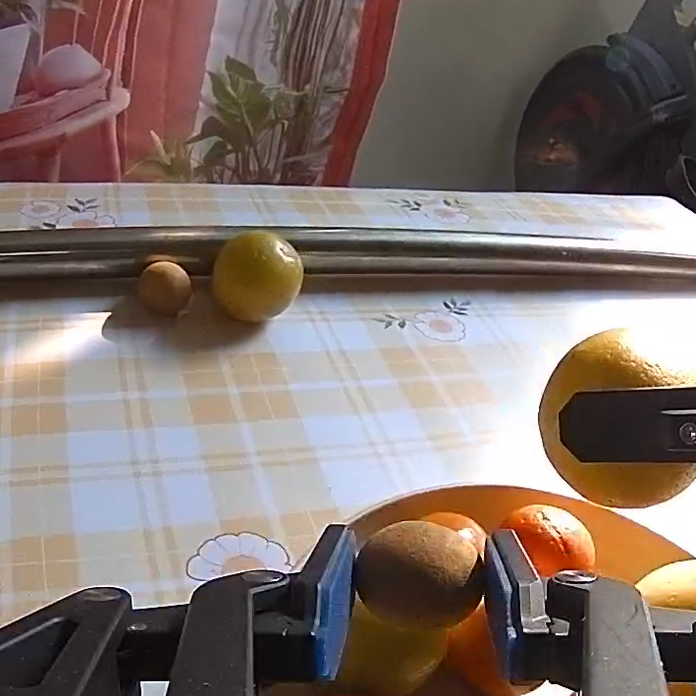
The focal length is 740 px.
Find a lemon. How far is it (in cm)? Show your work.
Pixel: (257, 275)
Endpoints: (219, 303), (292, 248)
Size in the image = √((292 − 219)² + (303 − 248)²) = 91 px
Real size ≈ 4.7 cm
Depth = focal length × real size ÷ size in the image = 740 × 4.7 ÷ 91 = 38.2 cm
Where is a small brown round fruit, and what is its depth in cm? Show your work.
Pixel: (420, 575)
Endpoints: (419, 521), (419, 628)
Size in the image = 628 − 521 = 107 px
Real size ≈ 2.1 cm
Depth = focal length × real size ÷ size in the image = 740 × 2.1 ÷ 107 = 14.5 cm
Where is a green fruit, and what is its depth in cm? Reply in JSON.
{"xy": [388, 660], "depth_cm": 19.7}
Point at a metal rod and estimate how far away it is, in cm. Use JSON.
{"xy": [33, 252], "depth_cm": 34.4}
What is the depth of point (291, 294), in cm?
37.4
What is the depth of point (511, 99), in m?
1.61
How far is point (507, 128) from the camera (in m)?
1.64
